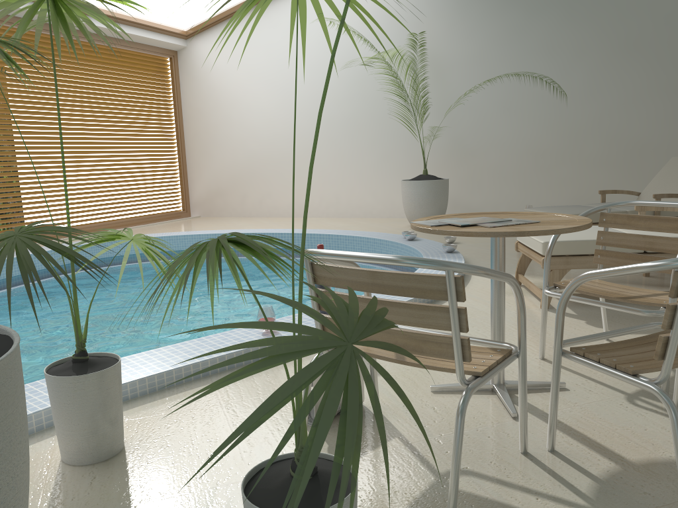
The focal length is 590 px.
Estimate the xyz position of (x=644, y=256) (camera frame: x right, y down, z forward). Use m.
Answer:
(1.42, 0.01, 2.73)

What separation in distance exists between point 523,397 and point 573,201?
6.96 m

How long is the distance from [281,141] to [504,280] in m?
8.67

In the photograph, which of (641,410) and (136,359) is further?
(136,359)

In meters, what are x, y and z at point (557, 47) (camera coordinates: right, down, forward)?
(2.97, -2.81, 7.97)

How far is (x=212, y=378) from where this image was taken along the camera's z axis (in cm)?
275

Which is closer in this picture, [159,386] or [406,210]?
[159,386]

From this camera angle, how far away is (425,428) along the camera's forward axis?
216 cm

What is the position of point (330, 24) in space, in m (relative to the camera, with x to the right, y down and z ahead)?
(-0.12, -3.38, 8.63)

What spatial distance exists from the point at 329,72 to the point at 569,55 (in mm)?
7917

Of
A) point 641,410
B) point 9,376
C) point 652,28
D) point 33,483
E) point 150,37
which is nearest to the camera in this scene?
point 9,376

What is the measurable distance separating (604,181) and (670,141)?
917 millimetres

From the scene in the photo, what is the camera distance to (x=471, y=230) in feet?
6.88

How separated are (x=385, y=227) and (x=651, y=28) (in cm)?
424

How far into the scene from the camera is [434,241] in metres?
6.16

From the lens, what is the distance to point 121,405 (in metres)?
2.08

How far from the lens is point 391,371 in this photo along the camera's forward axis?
2.74 meters

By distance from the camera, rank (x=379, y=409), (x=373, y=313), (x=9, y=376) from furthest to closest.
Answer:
(x=9, y=376) → (x=373, y=313) → (x=379, y=409)

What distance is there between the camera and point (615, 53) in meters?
7.70

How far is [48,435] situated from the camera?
2.23m

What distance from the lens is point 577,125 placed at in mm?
8032

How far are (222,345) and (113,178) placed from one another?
760 centimetres

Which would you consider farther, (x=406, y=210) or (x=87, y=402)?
(x=406, y=210)
